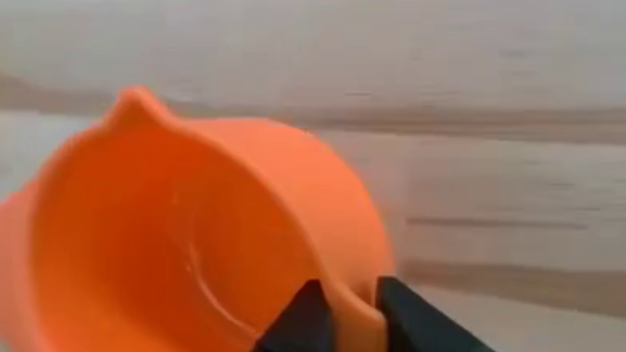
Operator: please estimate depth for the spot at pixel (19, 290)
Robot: About 12.2 cm.
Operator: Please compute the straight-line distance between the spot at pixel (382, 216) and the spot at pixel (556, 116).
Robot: About 5.6 cm.
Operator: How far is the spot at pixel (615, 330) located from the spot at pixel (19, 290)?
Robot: About 15.3 cm.
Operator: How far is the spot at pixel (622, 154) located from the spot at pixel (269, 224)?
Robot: About 9.6 cm.
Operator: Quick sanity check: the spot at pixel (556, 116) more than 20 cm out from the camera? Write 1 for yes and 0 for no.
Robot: 0
